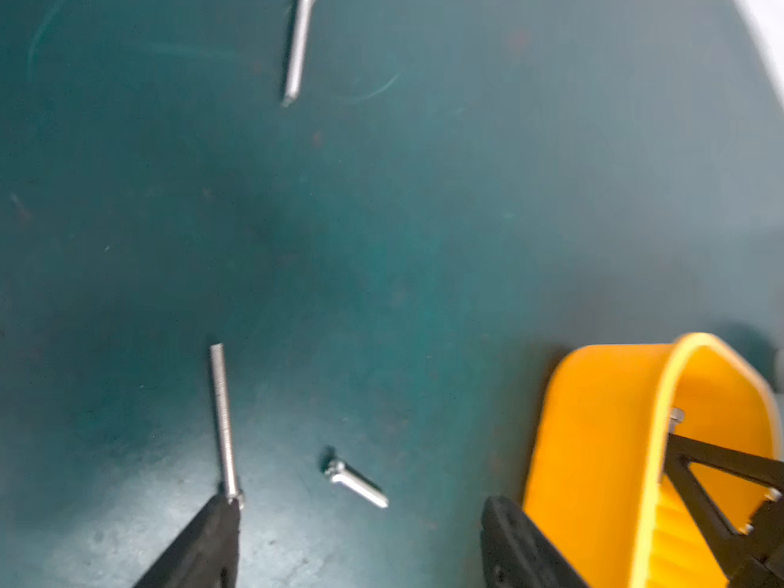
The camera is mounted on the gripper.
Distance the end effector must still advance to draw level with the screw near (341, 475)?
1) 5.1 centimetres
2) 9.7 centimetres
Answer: 1) 5.1 centimetres
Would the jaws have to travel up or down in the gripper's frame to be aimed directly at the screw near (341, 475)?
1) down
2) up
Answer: 1) down
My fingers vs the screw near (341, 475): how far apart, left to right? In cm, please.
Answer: 0.8 centimetres left
